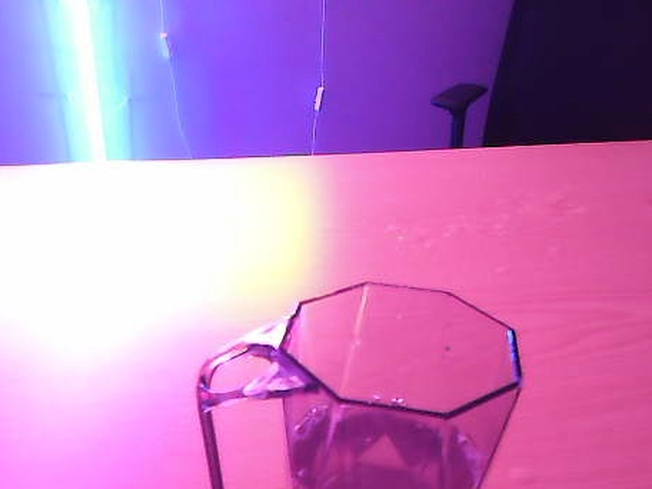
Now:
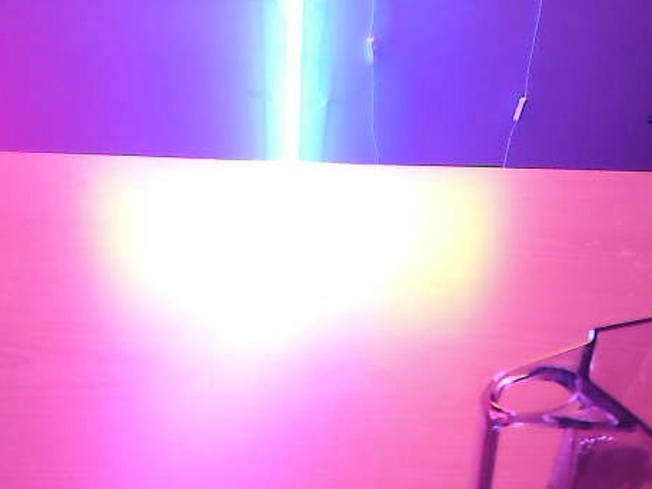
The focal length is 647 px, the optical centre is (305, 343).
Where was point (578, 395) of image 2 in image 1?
[275, 366]
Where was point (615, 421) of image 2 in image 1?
[303, 385]
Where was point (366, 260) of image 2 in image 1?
[146, 259]
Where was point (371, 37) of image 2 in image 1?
[164, 34]
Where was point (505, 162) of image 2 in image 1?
[313, 149]
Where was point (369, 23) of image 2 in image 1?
[160, 21]
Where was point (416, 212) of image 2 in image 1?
[199, 206]
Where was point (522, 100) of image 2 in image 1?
[320, 90]
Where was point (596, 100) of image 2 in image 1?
[387, 87]
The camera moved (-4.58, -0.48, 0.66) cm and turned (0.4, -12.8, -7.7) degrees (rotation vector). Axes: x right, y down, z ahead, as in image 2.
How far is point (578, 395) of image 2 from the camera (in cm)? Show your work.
In image 1: (275, 366)
Lens distortion: small
Corrected for the turn = (275, 366) rotated by (-0.4, 12.8, 7.7) degrees = (417, 376)
Parallax in x = 417 - 578 = -161 px
Pixels from centre = 417 - 305 = 112 px
Depth = (focal length · move right - pixels from centre · move ahead) / parallax = (647 · (-4.58) - 112 · 0.66) / (-161) = (-2963.26 - 73.92) / (-161) = -3037.18 / (-161) = 18.9 cm
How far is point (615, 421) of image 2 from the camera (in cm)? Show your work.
In image 1: (303, 385)
Lens distortion: small
Corrected for the turn = (303, 385) rotated by (-0.4, 12.8, 7.7) degrees = (443, 400)
Parallax in x = 443 - 615 = -172 px
Pixels from centre = 443 - 305 = 138 px
Depth = (focal length · move right - pixels from centre · move ahead) / parallax = (647 · (-4.58) - 138 · 0.66) / (-172) = (-2963.26 - 91.08) / (-172) = -3054.34 / (-172) = 17.8 cm
